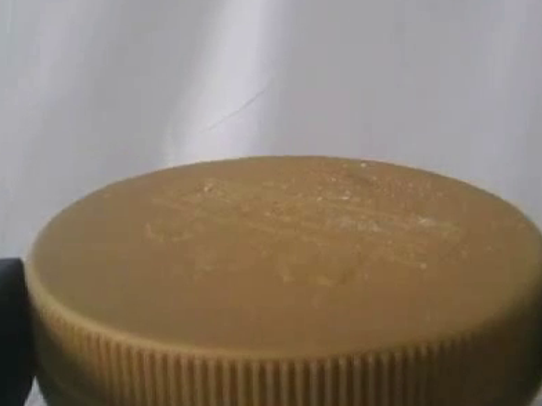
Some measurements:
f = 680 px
**Roughly how far is point x=172, y=97 from point x=347, y=100 in the actual scene? Give it in centimeters.**
16.6 cm

**How far away from the viewer does point x=6, y=91 sit? Give it in centimeters.**
54.0 cm

**Using depth, how far is point x=541, y=53 from point x=35, y=192? Give it in centimeters.**
49.6 cm

**How far is point x=91, y=171 from point x=509, y=28? Give it in centimeters.**
42.0 cm

**depth of point x=35, y=192
Give it in centimeters.**
57.0 cm

**How far from the camera would you say point x=172, y=97 is? Give it in centimeters.**
58.5 cm

**How far is point x=347, y=100 from where the picture was taken? Give it in centimeters.**
63.4 cm

**What's the distance from my viewpoint to point x=509, y=28? Give it in centimeters.**
65.5 cm

